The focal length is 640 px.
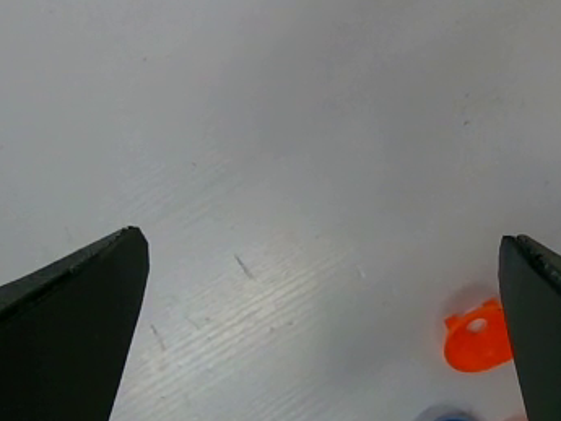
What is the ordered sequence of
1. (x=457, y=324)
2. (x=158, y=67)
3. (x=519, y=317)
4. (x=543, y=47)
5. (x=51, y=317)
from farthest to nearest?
1. (x=158, y=67)
2. (x=543, y=47)
3. (x=457, y=324)
4. (x=519, y=317)
5. (x=51, y=317)

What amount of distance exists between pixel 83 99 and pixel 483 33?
0.837 ft

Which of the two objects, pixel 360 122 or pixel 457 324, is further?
pixel 360 122

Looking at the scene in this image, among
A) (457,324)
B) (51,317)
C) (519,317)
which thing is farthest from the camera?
(457,324)

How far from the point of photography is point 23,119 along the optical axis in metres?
0.416

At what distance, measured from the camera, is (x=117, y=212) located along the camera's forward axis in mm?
400

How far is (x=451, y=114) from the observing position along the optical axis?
0.378 m

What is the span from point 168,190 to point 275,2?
137 millimetres

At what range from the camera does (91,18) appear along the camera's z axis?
16.45 inches

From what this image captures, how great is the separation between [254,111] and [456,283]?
6.31 inches

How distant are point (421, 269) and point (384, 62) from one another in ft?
0.422

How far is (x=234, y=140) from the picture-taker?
1.295ft

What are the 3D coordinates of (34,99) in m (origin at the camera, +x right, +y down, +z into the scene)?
(-0.155, -0.071, 0.417)

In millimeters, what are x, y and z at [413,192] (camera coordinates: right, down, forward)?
(80, -11, 375)

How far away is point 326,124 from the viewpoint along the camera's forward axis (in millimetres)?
388

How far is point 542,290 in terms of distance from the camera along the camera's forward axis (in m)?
0.116

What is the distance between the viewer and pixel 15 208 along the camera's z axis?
410 mm

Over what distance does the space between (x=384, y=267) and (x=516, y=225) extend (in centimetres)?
8.2

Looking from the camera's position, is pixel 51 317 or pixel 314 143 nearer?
pixel 51 317

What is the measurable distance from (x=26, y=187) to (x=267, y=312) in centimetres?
16.9

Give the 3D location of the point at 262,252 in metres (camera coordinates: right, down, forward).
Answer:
(-0.010, 0.025, 0.384)

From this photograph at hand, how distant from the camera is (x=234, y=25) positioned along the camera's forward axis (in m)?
0.404

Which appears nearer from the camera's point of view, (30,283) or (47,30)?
(30,283)
